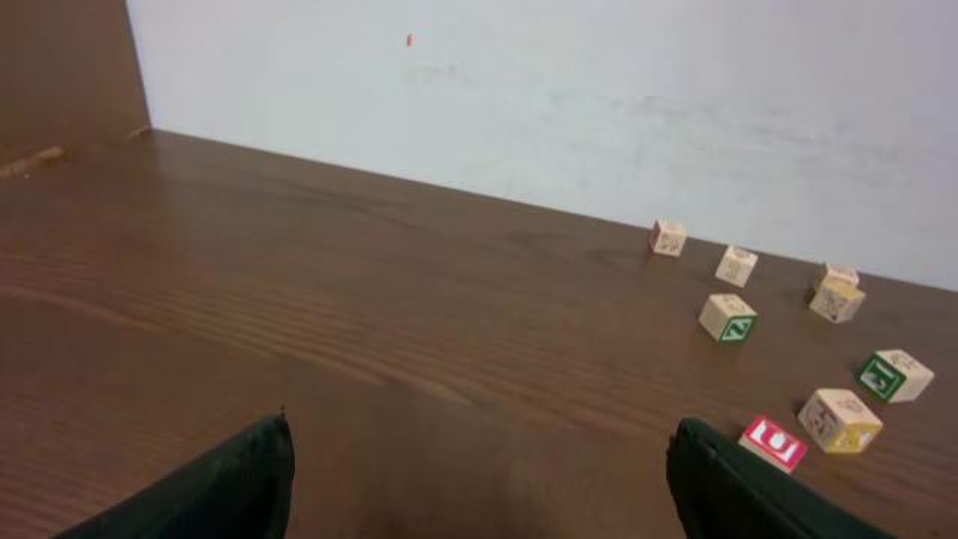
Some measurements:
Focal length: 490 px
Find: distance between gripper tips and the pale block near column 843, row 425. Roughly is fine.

332 mm

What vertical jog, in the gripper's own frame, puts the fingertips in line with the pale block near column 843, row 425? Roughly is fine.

159 mm down

